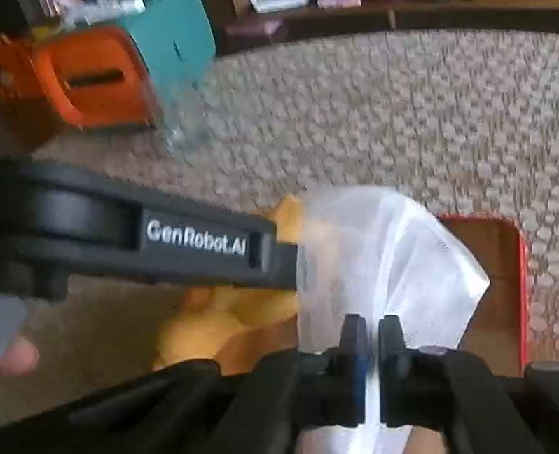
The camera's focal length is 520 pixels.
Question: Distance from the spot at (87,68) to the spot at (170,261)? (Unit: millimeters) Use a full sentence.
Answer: The actual distance between the spot at (170,261) and the spot at (87,68) is close to 521mm.

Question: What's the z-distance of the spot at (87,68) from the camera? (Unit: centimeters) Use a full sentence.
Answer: The distance between the lens and the spot at (87,68) is 56.2cm.

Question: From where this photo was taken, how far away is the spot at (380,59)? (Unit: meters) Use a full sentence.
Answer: The spot at (380,59) is at a depth of 0.581m.

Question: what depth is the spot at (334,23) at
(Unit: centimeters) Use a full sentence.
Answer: The camera is separated from the spot at (334,23) by 180.5cm.

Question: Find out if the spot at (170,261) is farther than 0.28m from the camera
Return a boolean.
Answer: false

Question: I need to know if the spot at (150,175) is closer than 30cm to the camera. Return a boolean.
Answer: false

